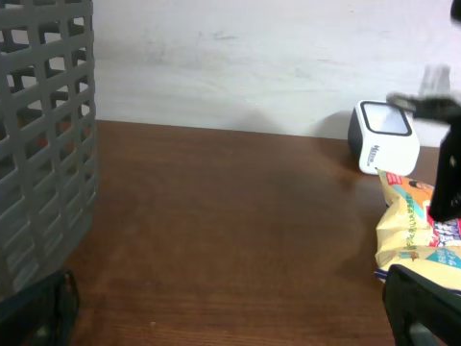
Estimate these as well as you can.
<question>What is the distance between the camera and the cream snack bag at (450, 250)?</question>
<answer>0.287 m</answer>
<question>Does reaching the cream snack bag mean moving the hand left or right?</question>
<answer>right</answer>
